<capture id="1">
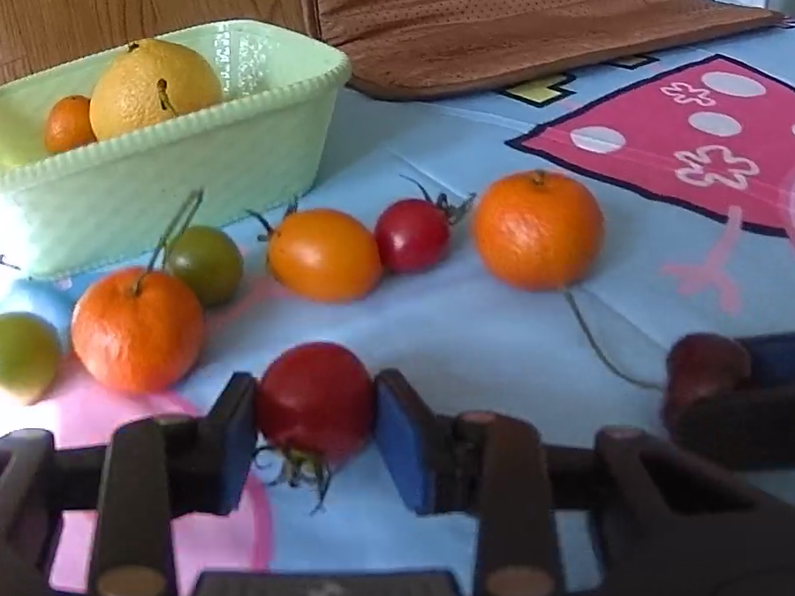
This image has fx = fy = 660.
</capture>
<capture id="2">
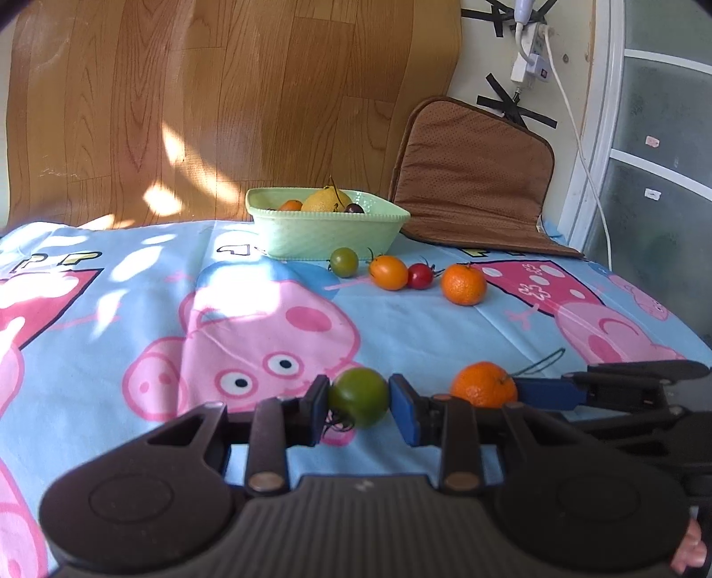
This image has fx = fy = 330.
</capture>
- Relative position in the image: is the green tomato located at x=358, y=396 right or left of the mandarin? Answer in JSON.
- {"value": "left"}
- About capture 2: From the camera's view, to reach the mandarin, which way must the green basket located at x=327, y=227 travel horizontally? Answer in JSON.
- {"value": "right"}
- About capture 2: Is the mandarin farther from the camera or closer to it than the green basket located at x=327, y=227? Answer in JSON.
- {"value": "closer"}
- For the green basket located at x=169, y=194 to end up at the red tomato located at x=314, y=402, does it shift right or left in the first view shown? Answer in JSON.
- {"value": "right"}
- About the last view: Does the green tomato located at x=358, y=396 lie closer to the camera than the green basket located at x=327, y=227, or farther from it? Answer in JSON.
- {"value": "closer"}
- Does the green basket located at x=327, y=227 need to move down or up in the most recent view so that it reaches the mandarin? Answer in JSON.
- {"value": "down"}
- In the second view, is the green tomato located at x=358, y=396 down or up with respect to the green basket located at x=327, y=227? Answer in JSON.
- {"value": "down"}
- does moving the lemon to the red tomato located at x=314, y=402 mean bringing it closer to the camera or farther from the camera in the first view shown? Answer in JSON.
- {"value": "closer"}
